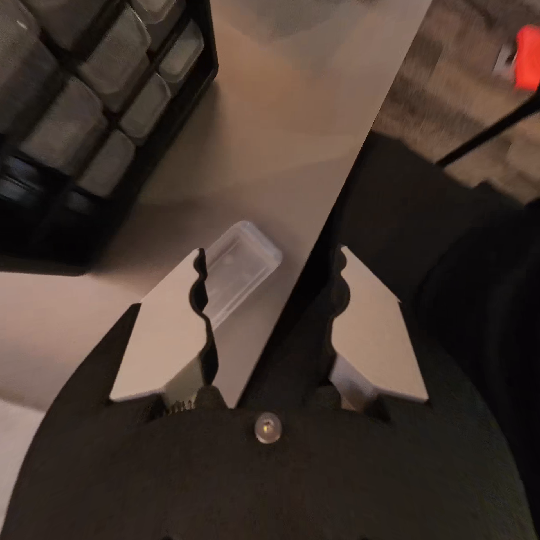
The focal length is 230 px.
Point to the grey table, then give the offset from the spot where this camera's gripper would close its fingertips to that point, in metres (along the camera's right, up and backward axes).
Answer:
(277,131), offset (0.009, 0.144, -0.110)

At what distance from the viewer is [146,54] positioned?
0.176m

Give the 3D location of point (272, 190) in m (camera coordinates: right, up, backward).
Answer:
(0.002, 0.089, -0.256)

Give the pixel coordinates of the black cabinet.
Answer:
[96,96]

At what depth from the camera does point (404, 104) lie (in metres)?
1.053

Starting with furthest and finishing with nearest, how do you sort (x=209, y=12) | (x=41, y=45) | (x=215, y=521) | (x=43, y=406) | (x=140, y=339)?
(x=43, y=406) > (x=209, y=12) > (x=41, y=45) > (x=140, y=339) > (x=215, y=521)

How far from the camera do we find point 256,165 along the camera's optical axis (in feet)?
0.841

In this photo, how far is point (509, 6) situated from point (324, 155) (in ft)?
6.237

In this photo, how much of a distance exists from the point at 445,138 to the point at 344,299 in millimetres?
1403

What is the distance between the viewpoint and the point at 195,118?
254 millimetres

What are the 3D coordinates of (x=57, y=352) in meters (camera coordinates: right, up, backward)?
(-0.206, -0.080, -0.220)

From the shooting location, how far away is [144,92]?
0.188 m

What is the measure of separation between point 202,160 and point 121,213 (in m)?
0.100

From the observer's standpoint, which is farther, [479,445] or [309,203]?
[309,203]

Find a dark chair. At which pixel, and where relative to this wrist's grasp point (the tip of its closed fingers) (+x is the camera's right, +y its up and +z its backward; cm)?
(438, 263), offset (19.6, -0.7, -11.2)

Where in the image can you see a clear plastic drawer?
(242, 271)

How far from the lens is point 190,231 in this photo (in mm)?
243

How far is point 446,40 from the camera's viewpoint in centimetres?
110.4

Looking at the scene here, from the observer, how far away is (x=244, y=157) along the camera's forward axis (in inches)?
10.06

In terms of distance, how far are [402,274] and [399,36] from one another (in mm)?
301

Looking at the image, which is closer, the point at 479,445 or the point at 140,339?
the point at 479,445
